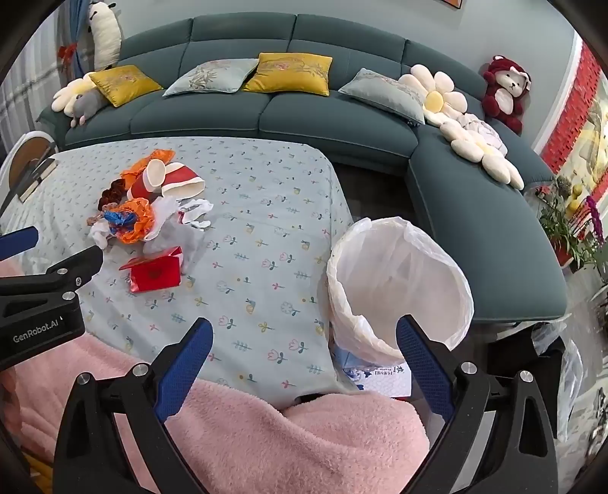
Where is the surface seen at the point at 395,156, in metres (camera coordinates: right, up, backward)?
(0.398, 0.438, -0.928)

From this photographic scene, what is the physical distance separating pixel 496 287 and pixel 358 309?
39.4cm

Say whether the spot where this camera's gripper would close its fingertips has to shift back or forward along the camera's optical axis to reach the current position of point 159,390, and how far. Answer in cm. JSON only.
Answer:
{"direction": "back", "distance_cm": 7.2}

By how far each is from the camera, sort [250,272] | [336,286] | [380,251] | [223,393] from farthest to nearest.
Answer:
[380,251] → [250,272] → [336,286] → [223,393]

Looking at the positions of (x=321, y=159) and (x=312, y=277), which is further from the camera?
(x=321, y=159)

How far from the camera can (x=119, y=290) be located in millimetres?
281

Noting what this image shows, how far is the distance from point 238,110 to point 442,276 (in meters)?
0.970

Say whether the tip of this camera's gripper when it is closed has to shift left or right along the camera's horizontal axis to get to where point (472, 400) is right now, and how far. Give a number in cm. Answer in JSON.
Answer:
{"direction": "right", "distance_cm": 5.1}

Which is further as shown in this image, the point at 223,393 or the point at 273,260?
the point at 273,260

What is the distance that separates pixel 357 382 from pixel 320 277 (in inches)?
11.87

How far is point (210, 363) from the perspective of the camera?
25.4 centimetres

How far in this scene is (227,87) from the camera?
34.05 inches

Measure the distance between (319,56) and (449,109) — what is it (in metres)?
0.862

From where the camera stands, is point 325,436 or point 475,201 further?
point 475,201

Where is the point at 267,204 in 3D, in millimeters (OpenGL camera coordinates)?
(-70, 95, -425)

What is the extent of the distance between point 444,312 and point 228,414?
0.379 m

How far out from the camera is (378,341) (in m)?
0.272

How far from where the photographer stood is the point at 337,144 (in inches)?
36.23

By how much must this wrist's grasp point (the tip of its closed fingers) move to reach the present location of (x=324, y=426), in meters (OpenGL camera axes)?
(0.017, -0.121, -0.046)

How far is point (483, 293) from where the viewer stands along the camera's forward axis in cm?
48.0

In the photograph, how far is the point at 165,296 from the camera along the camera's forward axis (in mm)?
293

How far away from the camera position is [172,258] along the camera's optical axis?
1.002 feet

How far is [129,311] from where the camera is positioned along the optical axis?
0.874 ft

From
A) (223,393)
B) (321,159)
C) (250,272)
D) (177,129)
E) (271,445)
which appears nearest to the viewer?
(271,445)

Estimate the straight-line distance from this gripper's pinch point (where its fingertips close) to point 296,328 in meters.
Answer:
0.179

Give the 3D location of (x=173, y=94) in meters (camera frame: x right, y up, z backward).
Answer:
(-0.680, 0.831, -0.864)

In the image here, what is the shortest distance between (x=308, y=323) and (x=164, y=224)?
0.271 m
